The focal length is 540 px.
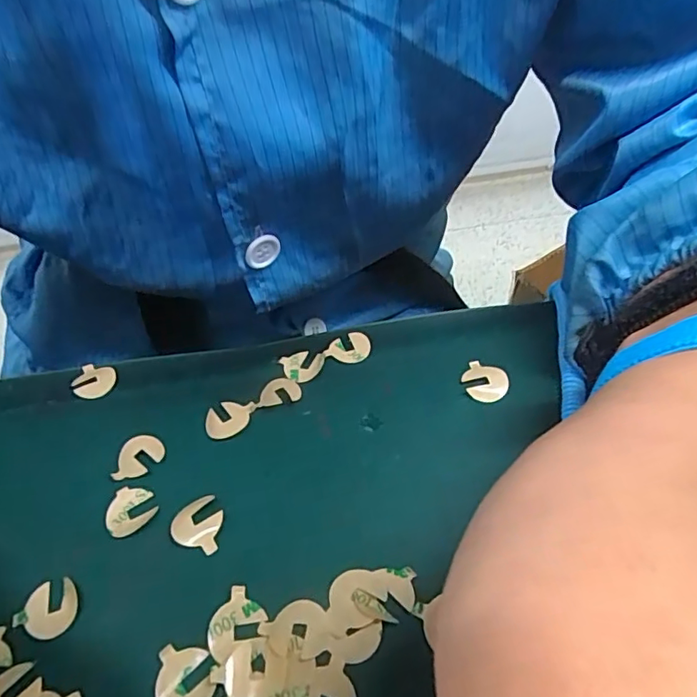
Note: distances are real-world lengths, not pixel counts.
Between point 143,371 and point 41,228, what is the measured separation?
0.089 m

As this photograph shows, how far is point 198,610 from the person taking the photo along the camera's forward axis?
163 mm

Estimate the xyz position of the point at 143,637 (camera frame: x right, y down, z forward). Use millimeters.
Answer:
(-60, 85, 159)

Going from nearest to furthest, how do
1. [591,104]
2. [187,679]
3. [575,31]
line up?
1. [187,679]
2. [575,31]
3. [591,104]

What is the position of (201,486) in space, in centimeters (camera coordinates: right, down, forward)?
(-5.2, 4.9, 19.2)

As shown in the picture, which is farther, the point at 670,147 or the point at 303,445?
the point at 670,147

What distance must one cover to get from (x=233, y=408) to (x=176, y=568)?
0.063 meters

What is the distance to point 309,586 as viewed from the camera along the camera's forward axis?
0.167 m

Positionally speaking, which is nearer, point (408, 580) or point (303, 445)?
point (408, 580)

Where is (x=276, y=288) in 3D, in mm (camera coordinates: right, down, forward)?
(-41, -34, 307)

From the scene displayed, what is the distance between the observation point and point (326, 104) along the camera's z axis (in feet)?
0.748

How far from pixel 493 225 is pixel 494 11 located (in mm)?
1240

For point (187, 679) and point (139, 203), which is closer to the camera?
point (187, 679)

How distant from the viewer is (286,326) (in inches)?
15.00

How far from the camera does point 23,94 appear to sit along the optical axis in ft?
0.707

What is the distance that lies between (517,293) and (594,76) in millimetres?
415

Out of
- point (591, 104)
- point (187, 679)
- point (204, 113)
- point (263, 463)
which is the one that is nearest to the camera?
point (187, 679)

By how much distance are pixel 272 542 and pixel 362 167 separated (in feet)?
0.580

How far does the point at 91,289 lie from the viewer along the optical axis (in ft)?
1.173

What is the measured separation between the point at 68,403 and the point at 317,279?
153 millimetres

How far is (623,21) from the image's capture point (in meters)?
0.229

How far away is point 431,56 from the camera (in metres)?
0.240

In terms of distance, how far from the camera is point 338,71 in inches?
8.65
